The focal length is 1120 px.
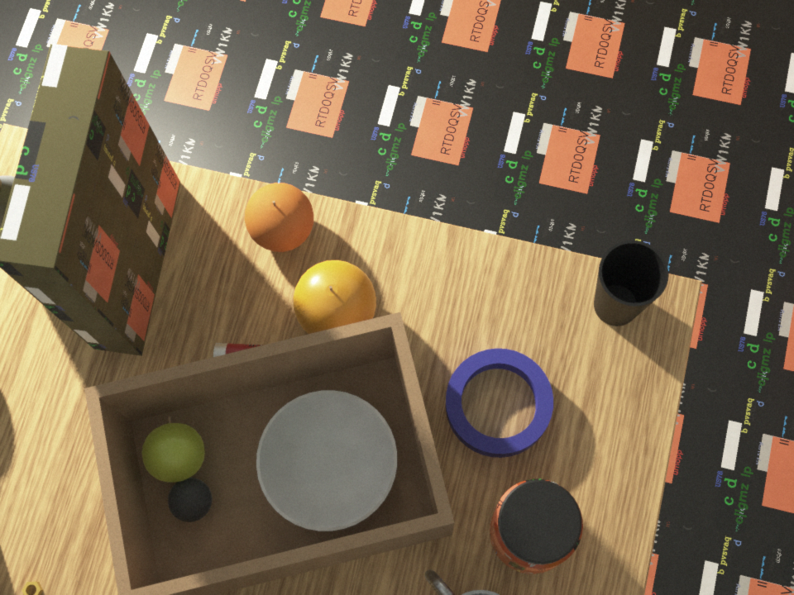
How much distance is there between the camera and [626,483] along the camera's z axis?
1114mm

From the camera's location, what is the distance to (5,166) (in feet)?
4.052

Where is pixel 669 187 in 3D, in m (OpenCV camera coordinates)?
(0.467, -0.189, 1.927)

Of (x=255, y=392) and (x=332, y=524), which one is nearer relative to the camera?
(x=332, y=524)

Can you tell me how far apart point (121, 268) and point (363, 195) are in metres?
0.914

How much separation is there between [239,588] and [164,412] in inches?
7.58

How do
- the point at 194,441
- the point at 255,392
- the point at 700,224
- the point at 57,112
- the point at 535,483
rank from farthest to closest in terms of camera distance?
the point at 700,224 → the point at 255,392 → the point at 194,441 → the point at 535,483 → the point at 57,112

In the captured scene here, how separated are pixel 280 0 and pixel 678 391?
4.016 ft

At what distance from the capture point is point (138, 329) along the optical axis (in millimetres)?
1141

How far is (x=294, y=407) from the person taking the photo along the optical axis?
1107mm

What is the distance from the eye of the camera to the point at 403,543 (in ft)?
3.469

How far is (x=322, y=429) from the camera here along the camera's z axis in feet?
3.708

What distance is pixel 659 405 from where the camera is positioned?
3.728 feet

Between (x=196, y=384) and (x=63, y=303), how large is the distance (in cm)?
14.9

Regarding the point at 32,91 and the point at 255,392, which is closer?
the point at 255,392

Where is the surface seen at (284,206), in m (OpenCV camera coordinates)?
(-0.114, -0.093, 1.141)

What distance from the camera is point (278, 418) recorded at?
1099 millimetres
